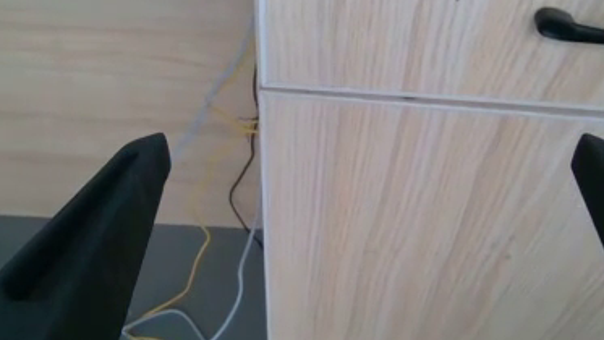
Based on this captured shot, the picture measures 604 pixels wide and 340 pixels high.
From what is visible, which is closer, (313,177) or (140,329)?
(313,177)

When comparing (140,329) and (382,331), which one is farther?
(140,329)

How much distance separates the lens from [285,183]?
326 mm

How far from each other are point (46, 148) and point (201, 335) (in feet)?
1.560

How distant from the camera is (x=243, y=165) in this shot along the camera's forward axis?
1.071 metres

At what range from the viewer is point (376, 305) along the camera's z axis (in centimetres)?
43.0

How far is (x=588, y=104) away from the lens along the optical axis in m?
0.260

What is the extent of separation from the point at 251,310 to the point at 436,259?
782 mm

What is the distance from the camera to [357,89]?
0.265 meters

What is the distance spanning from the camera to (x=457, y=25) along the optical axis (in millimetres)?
233

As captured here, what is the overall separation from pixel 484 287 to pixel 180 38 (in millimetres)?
655

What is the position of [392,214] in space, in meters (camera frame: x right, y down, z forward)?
(0.055, 0.030, 0.338)

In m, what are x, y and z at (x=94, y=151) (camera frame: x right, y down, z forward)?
(-0.406, -0.031, 1.082)

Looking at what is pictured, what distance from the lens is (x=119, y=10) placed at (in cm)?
85.5

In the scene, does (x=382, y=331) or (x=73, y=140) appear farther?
(x=73, y=140)

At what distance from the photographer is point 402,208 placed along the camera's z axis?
0.333 meters

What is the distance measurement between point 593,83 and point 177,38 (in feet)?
2.405
